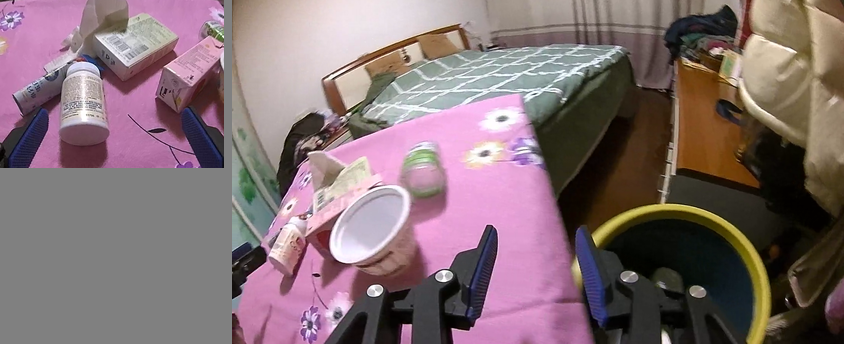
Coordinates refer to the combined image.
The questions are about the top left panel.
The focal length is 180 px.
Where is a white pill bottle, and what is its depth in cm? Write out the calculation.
Position in the image: (84, 103)
Edge pixels: (60, 106), (104, 101)
Size in the image = sqrt((104 - 60)**2 + (106 - 101)**2) = 44 px
True size ~ 4.2 cm
Distance from the camera = focal length * true size / size in the image = 180 * 4.2 / 44 = 17.2 cm
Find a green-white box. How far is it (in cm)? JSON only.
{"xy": [134, 44], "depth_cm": 24.5}
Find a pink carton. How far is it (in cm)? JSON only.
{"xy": [190, 74], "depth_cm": 17.8}
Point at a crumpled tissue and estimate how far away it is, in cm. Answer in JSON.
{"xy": [105, 15], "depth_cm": 26.4}
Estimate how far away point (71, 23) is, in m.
0.336
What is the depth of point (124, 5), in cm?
25.8
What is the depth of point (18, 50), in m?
0.276
